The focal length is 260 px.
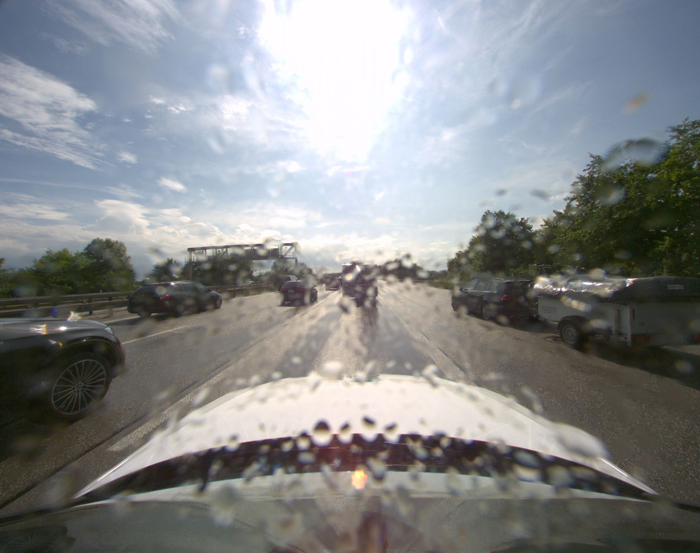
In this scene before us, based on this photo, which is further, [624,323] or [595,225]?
[595,225]

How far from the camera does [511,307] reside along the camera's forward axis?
745 centimetres

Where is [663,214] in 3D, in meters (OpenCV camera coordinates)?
(15.28, -2.94, 12.98)

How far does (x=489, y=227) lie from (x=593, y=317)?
26.1m

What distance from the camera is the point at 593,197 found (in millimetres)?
16732

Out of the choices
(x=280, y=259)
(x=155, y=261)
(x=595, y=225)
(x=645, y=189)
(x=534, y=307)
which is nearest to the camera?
(x=534, y=307)

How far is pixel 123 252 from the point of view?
40.6 metres

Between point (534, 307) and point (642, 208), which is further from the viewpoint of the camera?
point (642, 208)

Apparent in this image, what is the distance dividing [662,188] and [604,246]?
3.78 metres

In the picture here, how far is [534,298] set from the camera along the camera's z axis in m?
6.66

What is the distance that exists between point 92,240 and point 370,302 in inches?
1862

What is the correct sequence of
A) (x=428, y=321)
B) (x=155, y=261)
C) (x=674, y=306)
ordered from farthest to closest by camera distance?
(x=155, y=261) → (x=428, y=321) → (x=674, y=306)

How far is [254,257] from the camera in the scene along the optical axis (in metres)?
49.2

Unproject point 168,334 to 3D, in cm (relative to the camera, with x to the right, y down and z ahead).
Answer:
(-521, 165, 731)

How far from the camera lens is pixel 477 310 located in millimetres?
9303

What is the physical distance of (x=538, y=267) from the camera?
22024 millimetres

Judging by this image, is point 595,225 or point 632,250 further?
point 595,225

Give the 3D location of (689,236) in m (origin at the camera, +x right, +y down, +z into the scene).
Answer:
(15.46, -1.73, 12.12)

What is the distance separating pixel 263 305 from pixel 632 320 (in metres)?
14.6

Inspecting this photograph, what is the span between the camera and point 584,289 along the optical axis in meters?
4.97

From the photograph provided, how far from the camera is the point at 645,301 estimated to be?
4002mm

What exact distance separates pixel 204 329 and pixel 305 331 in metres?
3.23

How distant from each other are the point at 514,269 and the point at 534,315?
736 inches
